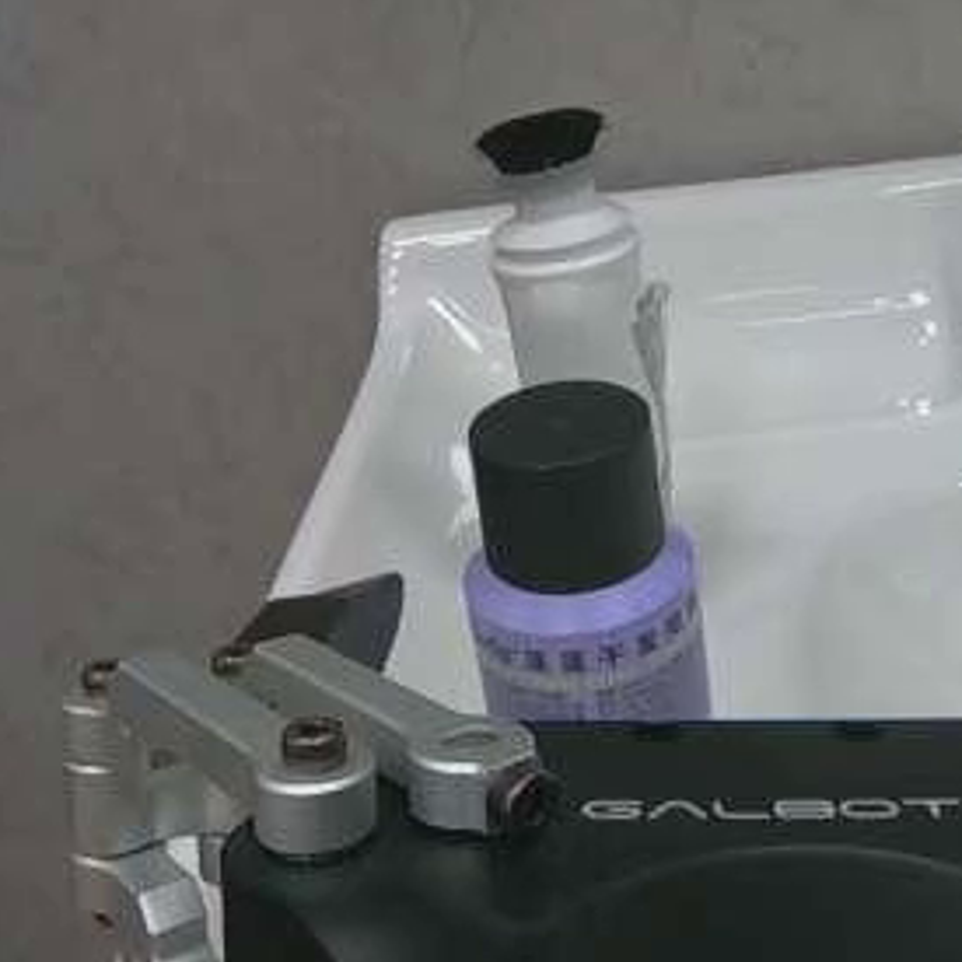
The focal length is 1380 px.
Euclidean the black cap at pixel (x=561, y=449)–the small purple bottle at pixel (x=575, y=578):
2.3 centimeters
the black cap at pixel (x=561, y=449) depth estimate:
24.1 centimeters
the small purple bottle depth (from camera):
24.3 centimeters
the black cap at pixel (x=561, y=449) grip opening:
3.2 centimeters
